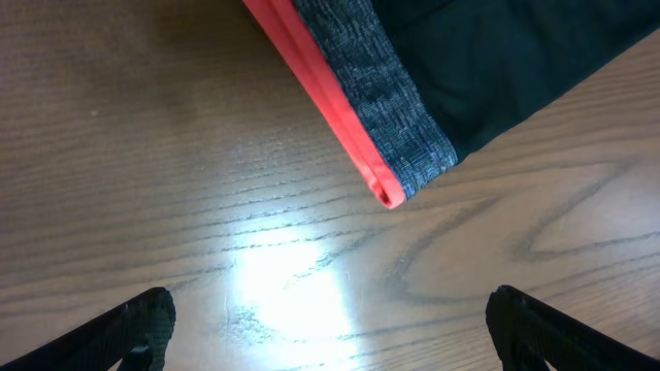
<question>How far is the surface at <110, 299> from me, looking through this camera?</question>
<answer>18.2 cm</answer>
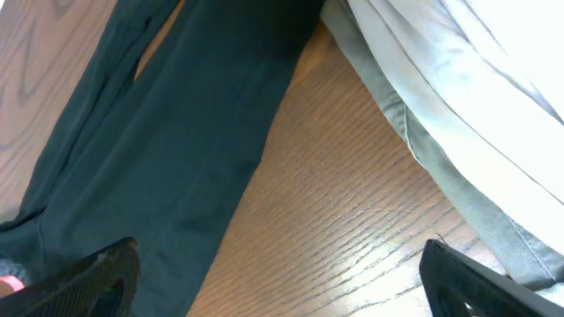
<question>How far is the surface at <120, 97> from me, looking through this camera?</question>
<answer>28.9 cm</answer>
